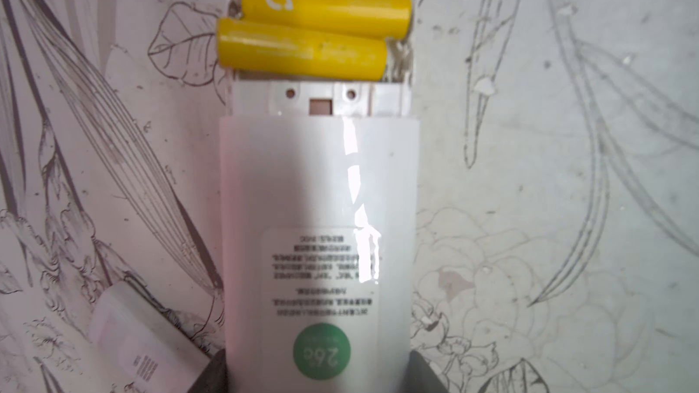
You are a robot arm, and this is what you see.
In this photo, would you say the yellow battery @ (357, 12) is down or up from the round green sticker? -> Up.
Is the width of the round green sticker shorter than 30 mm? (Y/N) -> Y.
